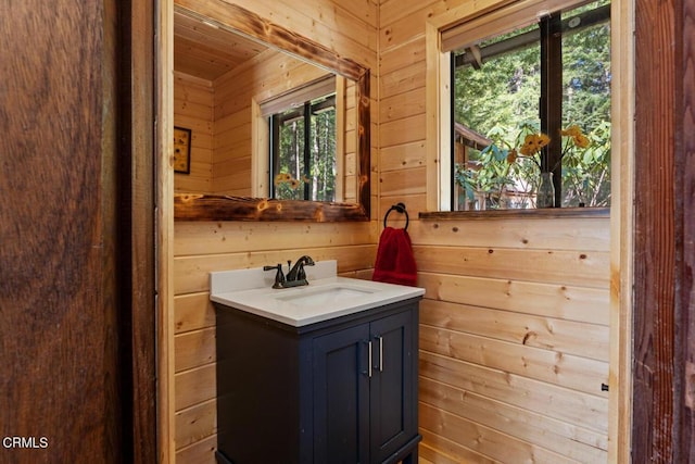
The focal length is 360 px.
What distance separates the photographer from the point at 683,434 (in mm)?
374

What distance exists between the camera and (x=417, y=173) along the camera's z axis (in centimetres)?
189

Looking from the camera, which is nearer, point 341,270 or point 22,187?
point 22,187

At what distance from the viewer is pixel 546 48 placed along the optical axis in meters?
1.58

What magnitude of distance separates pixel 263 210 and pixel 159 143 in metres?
1.09

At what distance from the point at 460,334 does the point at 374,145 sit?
112 cm

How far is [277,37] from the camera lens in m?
1.61

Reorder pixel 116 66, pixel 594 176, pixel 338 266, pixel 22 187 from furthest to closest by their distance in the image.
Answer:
pixel 338 266
pixel 594 176
pixel 116 66
pixel 22 187

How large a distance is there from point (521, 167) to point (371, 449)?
1356 mm

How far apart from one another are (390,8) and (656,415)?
7.19ft

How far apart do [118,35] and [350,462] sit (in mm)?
1376

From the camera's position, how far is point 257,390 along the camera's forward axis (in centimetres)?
125

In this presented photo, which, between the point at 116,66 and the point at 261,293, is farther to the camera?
the point at 261,293

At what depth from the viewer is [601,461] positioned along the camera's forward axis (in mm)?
1377

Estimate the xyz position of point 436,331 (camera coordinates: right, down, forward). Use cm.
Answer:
(45, 51, 183)

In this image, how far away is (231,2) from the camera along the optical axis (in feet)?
4.78

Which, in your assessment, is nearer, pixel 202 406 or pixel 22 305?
pixel 22 305

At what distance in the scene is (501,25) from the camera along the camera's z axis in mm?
1666

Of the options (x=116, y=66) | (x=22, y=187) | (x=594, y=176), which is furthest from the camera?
(x=594, y=176)

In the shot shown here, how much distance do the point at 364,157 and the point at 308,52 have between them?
59 centimetres

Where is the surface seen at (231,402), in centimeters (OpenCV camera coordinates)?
(-44, 65, 137)

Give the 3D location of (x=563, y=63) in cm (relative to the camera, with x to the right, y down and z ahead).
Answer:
(92, -72, 154)

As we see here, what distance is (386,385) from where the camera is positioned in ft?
4.61
